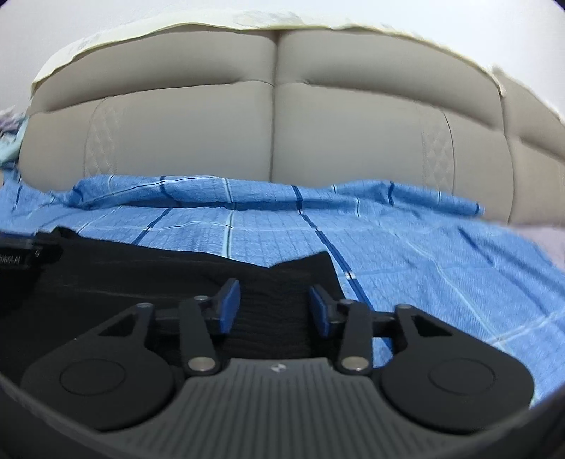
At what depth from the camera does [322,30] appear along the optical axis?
18.09 inches

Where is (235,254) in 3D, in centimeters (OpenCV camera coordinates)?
(-4.4, 2.9, 25.5)

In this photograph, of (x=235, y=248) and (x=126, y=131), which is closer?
(x=235, y=248)

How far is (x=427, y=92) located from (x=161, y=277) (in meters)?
0.615

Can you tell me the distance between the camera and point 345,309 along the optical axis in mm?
93

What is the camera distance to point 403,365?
5.3 cm

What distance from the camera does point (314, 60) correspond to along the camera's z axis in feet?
1.536

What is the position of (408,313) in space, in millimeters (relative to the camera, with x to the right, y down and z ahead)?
(46, 32, 82)

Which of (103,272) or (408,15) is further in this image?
(408,15)

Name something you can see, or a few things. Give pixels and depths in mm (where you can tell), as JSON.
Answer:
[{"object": "pants", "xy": [159, 279], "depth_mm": 150}, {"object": "pale lilac cover", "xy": [551, 243]}]

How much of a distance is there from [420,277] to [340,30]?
53.6 centimetres

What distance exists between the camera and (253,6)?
18.33 inches

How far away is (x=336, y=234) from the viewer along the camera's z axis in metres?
0.313

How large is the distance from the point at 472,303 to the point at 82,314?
0.964ft

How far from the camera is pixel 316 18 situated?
46.1 cm

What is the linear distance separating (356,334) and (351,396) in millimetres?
27

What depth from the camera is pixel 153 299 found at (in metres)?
0.133

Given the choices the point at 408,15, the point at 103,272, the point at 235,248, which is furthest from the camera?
the point at 408,15
